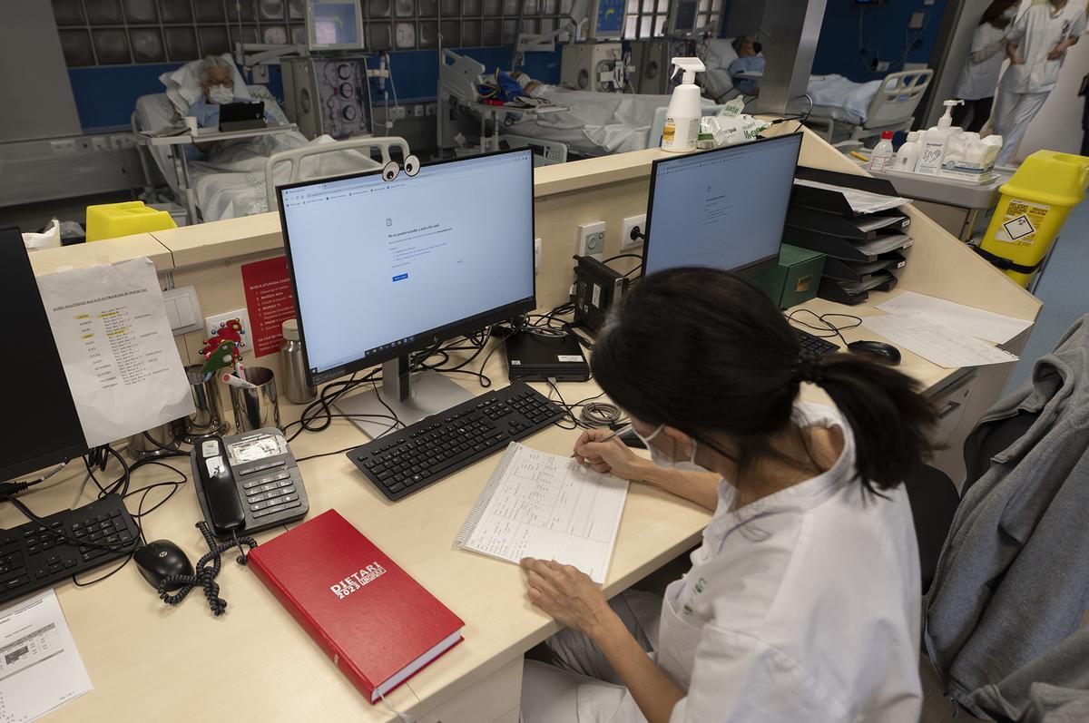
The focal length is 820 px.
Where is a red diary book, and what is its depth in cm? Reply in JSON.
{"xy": [356, 603], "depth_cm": 117.8}
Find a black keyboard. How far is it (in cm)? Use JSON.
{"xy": [452, 440], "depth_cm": 154.3}
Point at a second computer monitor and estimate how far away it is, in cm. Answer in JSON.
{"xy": [720, 206], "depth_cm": 195.5}
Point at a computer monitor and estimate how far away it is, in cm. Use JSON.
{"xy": [408, 271], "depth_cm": 153.5}
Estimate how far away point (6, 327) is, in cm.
116.2
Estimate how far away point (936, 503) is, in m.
1.876
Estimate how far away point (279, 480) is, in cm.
138.9
